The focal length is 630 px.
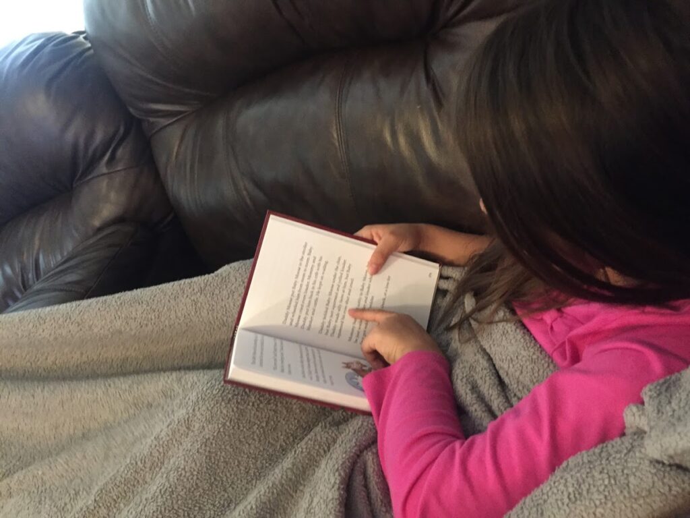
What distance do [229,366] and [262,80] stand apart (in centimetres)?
48

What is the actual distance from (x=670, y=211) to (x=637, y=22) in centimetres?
15

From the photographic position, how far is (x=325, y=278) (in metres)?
0.76

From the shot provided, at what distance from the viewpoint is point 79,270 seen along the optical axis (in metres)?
1.00

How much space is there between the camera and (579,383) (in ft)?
1.71

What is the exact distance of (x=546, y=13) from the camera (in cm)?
52

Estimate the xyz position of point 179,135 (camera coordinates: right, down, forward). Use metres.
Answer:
(-0.27, -0.20, 1.04)

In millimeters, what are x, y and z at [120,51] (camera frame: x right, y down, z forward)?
(-349, -322, 987)

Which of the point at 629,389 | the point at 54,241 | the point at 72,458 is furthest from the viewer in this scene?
the point at 54,241

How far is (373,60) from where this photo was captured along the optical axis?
0.84 meters

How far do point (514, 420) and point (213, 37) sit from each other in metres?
0.64

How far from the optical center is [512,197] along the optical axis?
0.53 metres

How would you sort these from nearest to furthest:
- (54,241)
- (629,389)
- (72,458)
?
(629,389) → (72,458) → (54,241)

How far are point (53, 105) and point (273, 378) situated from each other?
0.73 meters

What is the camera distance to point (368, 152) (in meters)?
0.84

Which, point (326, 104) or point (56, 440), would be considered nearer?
point (56, 440)

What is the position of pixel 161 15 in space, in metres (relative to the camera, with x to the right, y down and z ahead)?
(-0.26, -0.35, 0.90)

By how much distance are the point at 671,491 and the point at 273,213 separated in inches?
19.4

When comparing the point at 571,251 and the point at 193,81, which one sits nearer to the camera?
the point at 571,251

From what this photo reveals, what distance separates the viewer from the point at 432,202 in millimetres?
825

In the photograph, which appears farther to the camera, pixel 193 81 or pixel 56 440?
pixel 193 81

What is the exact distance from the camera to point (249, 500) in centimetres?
62

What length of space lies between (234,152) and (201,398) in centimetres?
42
